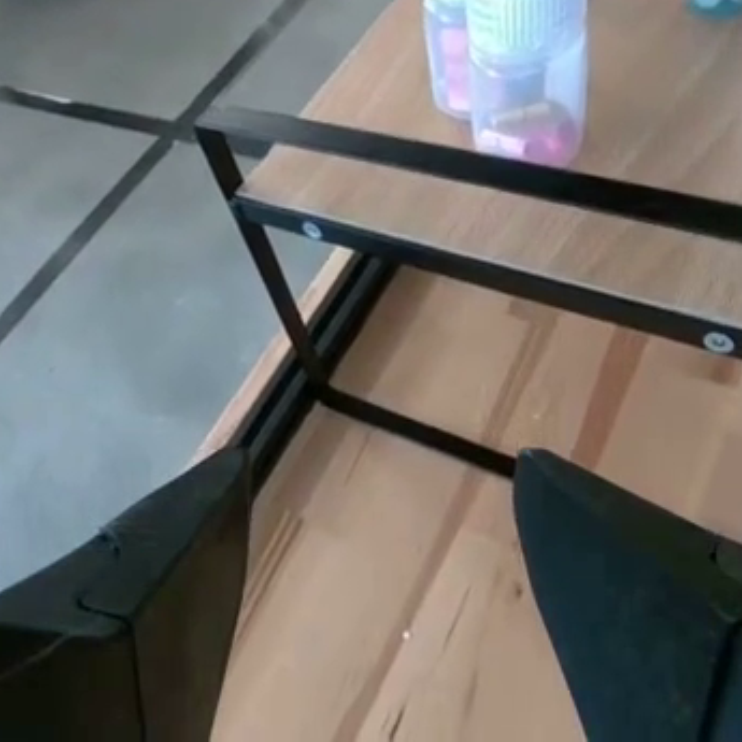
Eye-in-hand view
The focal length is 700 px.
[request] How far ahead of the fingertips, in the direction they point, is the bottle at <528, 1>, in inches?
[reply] about 4.5 inches
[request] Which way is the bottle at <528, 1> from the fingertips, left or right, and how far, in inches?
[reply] right: 1.7 inches
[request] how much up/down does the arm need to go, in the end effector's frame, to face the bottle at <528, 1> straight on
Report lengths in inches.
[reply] up: 3.3 inches
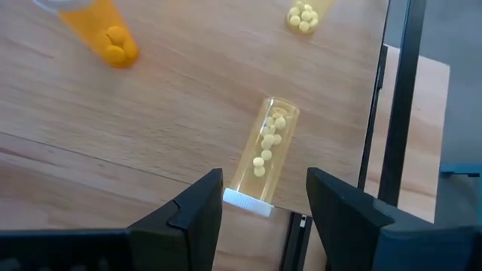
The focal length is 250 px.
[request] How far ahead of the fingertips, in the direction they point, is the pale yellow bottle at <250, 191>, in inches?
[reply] about 1.0 inches
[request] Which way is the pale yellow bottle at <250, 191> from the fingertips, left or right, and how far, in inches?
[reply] left: 0.3 inches
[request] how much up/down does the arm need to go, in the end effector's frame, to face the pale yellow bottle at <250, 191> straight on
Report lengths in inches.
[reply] down: 1.0 inches
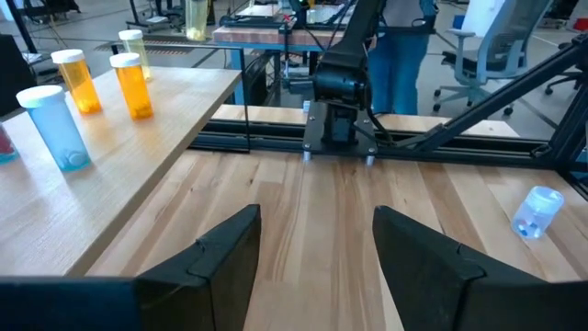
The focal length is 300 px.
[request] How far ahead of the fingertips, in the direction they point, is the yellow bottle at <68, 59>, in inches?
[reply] about 8.2 inches
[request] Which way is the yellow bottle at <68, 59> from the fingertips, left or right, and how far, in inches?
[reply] left: 9.2 inches
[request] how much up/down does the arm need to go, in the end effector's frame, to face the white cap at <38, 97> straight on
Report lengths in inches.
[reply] up: 1.3 inches
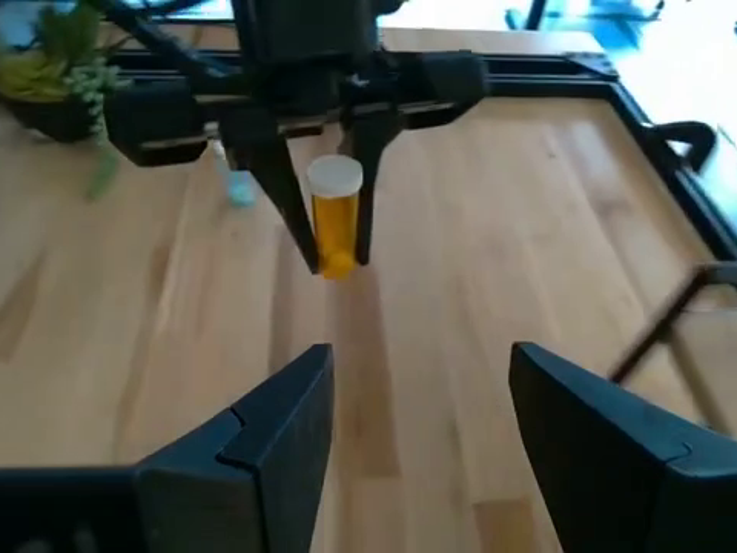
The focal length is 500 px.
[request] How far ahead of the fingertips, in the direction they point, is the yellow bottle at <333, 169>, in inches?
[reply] about 6.0 inches
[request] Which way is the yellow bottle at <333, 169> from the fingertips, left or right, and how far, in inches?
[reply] left: 1.4 inches
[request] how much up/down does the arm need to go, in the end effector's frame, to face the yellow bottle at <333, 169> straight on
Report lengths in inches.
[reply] up: 0.7 inches
